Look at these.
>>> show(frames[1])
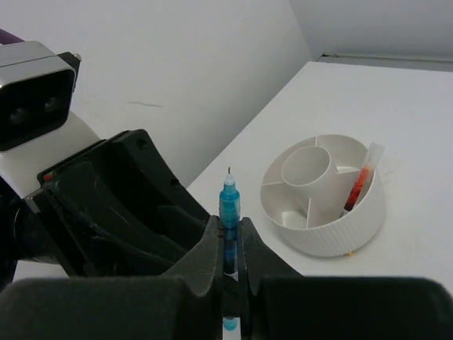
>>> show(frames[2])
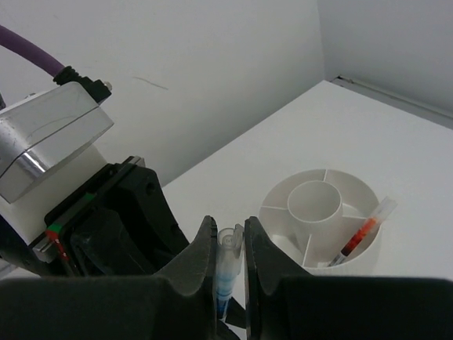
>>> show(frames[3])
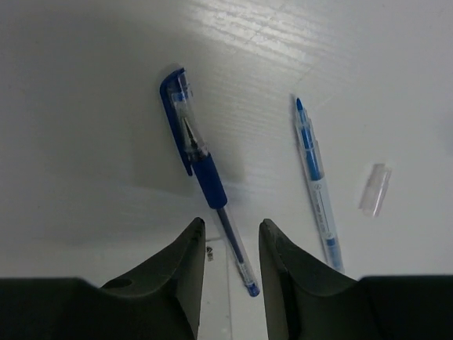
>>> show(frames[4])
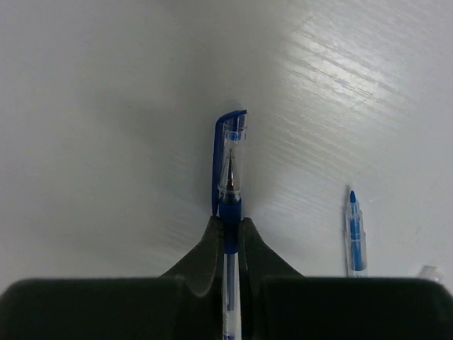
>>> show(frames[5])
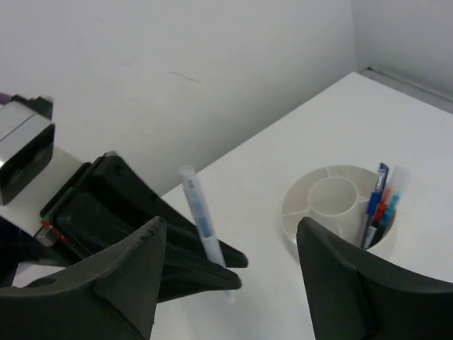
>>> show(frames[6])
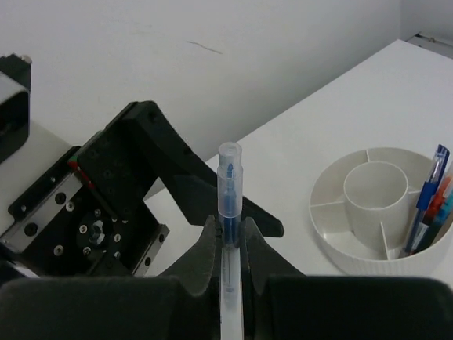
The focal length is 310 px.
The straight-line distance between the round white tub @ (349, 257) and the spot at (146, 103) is 24.3 cm.
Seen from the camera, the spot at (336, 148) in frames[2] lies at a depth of 56.0 cm.
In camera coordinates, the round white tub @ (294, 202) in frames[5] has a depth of 43.2 cm.
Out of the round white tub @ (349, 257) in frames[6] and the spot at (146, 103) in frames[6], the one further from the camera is the round white tub @ (349, 257) in frames[6].
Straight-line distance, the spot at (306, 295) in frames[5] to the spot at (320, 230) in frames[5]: 34.9 cm.
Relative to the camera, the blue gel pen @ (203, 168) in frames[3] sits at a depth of 14.8 cm.
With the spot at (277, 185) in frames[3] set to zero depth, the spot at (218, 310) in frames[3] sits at 4.7 cm.
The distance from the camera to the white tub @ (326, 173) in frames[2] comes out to 40.4 cm.
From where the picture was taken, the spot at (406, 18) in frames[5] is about 61.2 cm away.
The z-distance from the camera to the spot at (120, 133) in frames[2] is 64.0 cm.
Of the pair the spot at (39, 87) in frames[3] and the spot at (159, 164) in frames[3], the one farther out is the spot at (159, 164) in frames[3].
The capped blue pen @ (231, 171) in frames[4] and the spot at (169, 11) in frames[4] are 6.7 cm apart.
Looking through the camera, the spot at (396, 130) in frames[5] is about 56.0 cm away.
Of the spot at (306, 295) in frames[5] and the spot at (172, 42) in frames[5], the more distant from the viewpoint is the spot at (172, 42) in frames[5].
